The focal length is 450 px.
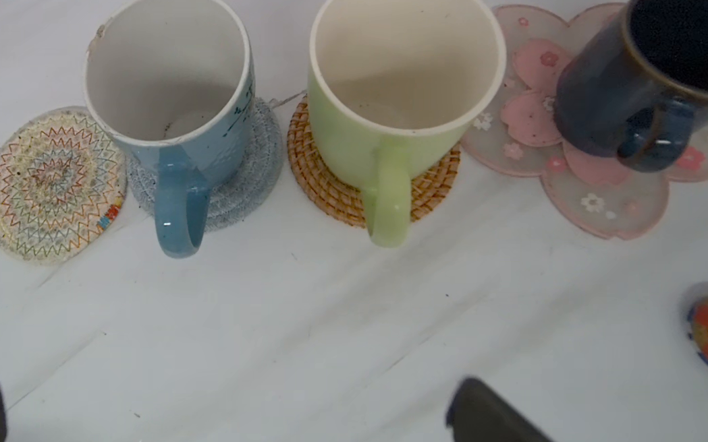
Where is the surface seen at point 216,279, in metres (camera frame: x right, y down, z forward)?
(-0.086, 0.034, 0.277)

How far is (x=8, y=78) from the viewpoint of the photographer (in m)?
0.289

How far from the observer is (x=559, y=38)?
0.344m

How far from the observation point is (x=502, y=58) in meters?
0.209

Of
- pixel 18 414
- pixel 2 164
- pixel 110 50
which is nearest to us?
pixel 110 50

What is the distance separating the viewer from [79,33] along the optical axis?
0.306m

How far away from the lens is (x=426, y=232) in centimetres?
30.2

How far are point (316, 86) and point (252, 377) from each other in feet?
0.527

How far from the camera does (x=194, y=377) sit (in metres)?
0.263

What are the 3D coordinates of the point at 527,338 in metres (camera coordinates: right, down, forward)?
(0.087, 0.056, 0.294)

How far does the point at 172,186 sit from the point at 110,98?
0.195 ft

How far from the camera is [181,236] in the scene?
0.195 m

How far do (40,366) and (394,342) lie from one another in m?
0.210

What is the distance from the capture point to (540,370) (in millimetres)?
291

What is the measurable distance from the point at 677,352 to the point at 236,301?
0.231 meters

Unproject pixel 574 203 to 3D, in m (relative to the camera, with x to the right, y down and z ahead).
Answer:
(0.122, -0.013, 0.316)

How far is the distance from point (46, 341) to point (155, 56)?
0.178m

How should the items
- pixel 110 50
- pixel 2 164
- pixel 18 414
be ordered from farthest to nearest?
pixel 2 164 → pixel 18 414 → pixel 110 50

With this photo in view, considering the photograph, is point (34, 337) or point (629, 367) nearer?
point (34, 337)

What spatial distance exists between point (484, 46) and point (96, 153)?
242 mm

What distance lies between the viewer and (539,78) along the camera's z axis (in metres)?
0.335

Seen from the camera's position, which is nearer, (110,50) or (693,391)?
(110,50)
